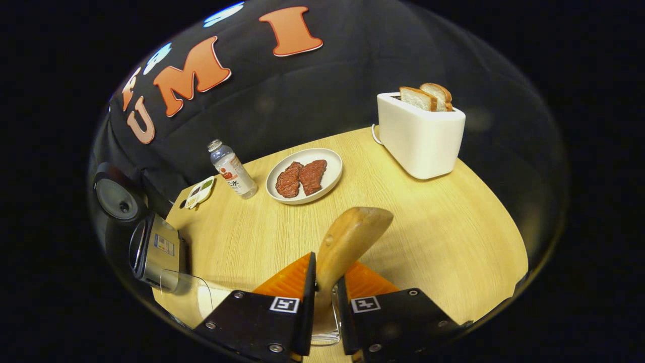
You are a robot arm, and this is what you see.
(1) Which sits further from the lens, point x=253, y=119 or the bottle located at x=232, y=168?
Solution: point x=253, y=119
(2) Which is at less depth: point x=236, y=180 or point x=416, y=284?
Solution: point x=416, y=284
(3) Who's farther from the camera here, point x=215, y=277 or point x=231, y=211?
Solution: point x=231, y=211
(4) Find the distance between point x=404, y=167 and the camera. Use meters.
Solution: 0.29 metres
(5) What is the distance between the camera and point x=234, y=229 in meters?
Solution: 0.32 metres
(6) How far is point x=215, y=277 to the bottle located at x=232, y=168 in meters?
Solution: 0.28 metres
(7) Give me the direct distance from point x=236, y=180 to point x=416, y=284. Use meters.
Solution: 0.42 metres
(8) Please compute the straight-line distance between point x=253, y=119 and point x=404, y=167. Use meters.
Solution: 0.48 metres
